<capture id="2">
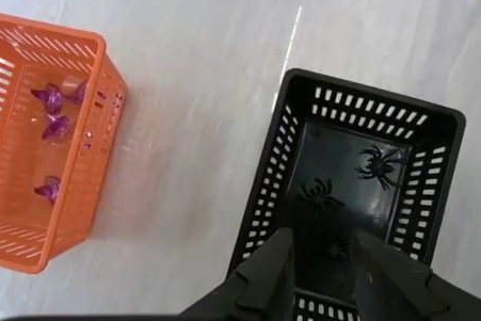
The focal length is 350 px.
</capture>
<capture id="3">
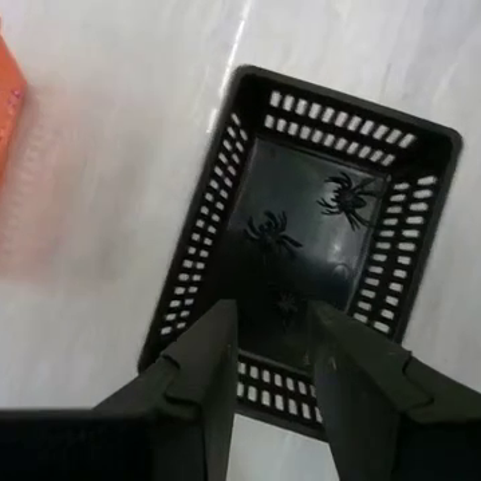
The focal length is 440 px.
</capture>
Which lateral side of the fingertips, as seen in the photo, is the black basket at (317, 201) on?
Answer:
Right
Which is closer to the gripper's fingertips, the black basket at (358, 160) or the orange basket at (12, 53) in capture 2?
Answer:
The black basket
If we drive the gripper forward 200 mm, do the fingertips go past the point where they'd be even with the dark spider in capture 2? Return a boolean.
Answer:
True
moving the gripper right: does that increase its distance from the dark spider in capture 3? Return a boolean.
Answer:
False
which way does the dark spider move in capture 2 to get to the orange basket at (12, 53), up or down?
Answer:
Up
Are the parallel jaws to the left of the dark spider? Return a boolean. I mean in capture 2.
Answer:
True
